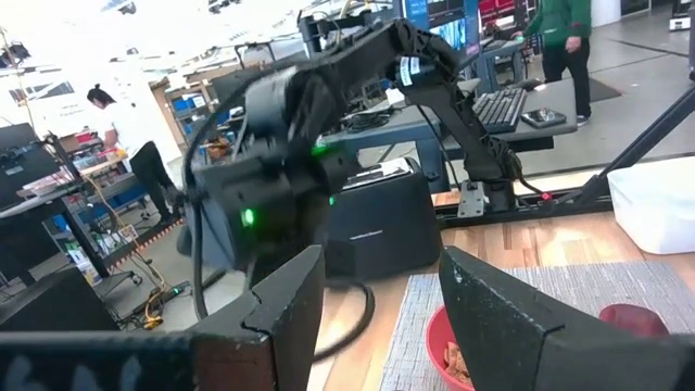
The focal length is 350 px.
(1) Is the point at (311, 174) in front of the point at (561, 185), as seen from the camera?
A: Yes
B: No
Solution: A: Yes
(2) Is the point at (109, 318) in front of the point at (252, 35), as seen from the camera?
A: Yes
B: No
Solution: A: Yes
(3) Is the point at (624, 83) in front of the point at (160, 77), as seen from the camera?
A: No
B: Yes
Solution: B: Yes
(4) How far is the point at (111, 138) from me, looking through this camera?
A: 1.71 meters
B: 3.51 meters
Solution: B: 3.51 meters
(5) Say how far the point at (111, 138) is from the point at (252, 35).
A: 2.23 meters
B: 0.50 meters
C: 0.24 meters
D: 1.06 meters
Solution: A: 2.23 meters
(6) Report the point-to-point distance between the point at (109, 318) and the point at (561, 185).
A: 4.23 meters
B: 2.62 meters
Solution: B: 2.62 meters
